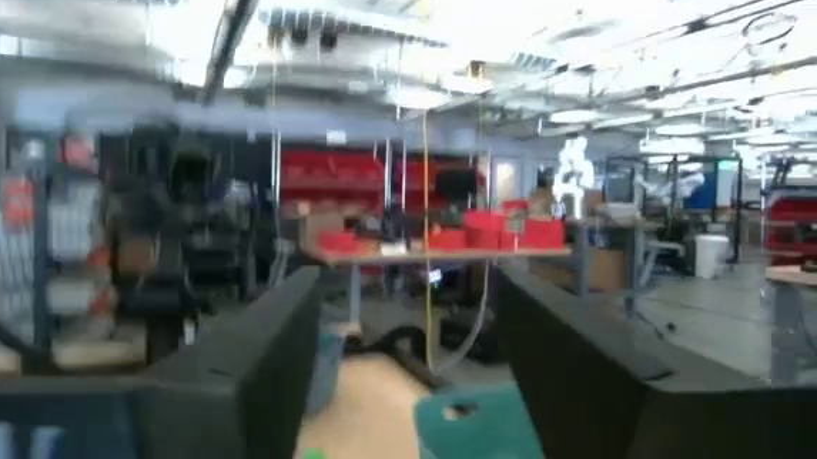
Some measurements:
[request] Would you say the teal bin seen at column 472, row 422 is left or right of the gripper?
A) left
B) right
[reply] B
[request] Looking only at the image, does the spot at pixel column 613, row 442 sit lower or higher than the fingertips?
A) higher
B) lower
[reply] B
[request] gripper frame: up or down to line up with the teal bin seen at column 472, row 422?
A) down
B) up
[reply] A
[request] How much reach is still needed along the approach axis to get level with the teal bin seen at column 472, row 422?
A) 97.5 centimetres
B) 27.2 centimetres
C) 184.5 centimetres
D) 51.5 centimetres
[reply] B
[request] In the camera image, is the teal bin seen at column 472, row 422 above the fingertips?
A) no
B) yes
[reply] A
